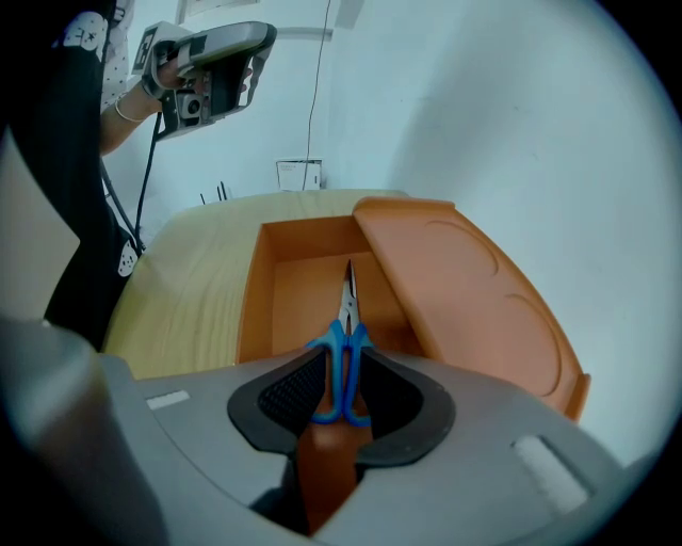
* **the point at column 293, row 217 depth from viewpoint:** 10.8 inches
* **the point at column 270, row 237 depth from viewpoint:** 6.2 inches
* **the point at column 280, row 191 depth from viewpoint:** 40.3 inches
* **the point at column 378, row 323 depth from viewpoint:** 5.8 inches
